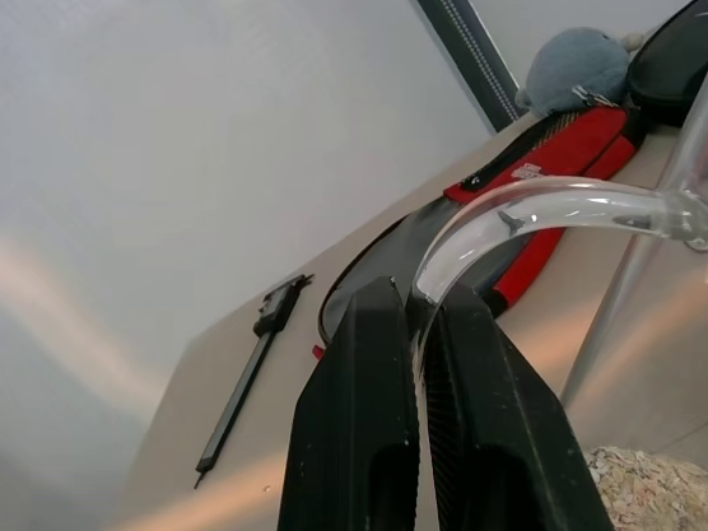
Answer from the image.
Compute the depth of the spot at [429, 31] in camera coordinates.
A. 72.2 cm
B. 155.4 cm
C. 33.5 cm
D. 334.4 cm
A
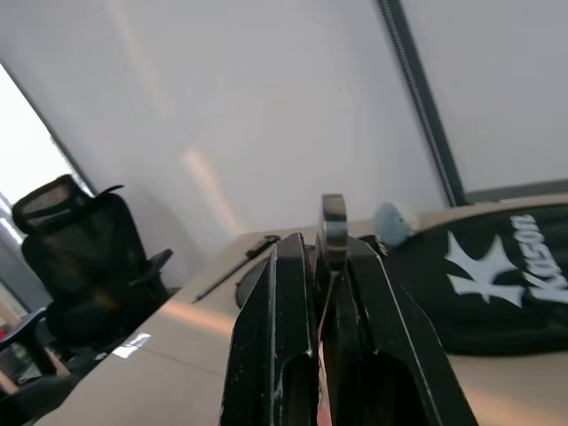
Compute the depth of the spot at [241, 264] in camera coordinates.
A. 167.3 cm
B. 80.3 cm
B
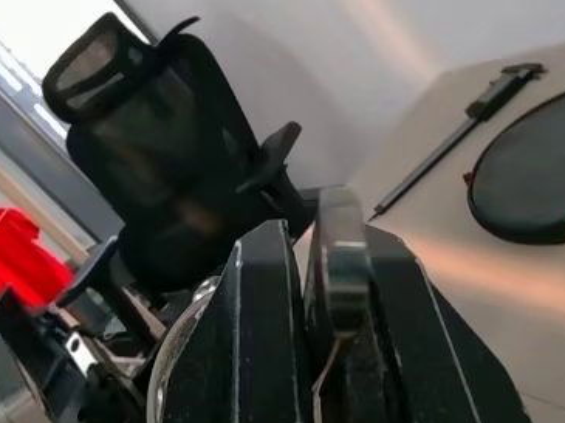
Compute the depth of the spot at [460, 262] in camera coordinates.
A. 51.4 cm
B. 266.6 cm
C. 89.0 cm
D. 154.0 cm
A
